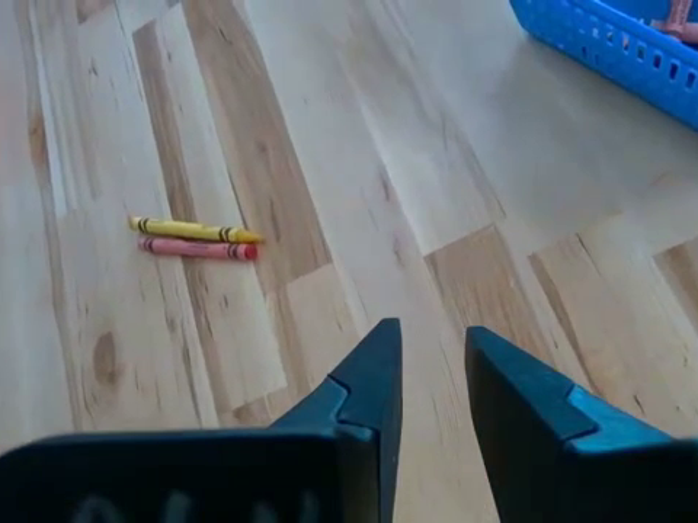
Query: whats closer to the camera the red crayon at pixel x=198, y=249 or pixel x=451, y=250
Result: pixel x=451, y=250
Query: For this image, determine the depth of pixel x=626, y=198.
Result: approx. 7.7 in
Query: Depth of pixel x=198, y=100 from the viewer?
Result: approx. 12.4 in
